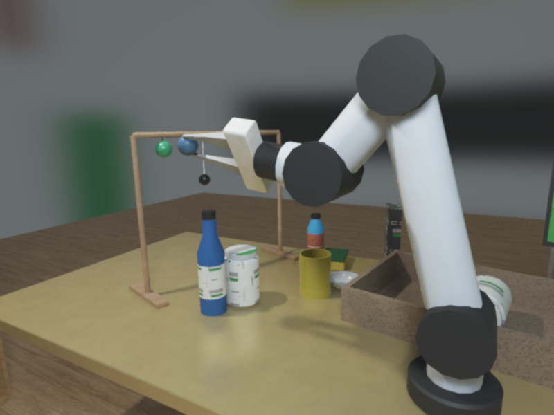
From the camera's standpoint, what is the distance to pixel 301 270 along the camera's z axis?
902mm

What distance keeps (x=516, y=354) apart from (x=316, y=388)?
0.324 metres

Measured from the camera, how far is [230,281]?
0.848 metres

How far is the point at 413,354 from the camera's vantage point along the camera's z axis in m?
0.670

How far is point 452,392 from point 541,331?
0.343 meters

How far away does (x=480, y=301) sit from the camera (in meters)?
0.517

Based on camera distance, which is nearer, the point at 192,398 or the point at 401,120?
the point at 401,120

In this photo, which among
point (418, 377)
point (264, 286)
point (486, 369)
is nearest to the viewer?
point (486, 369)

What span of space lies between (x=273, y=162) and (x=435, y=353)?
0.365 m

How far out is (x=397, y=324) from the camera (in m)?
0.716

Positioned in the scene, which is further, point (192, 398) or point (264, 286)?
point (264, 286)

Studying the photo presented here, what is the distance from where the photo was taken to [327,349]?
2.263 ft

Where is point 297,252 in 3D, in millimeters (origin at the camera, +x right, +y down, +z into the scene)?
(68, 148, 1245)

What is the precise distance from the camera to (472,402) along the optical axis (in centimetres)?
50.1

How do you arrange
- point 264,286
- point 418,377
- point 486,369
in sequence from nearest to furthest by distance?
point 486,369 → point 418,377 → point 264,286

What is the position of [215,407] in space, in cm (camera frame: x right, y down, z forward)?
(-9.0, 29.4, 55.1)

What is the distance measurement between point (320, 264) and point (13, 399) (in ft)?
5.283

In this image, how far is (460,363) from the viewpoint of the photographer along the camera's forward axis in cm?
49.5

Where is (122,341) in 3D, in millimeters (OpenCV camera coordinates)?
(-300, 261, 730)

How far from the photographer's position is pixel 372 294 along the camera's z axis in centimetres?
74.4

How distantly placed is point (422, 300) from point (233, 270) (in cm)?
44.4

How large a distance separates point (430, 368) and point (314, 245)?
62.0 cm
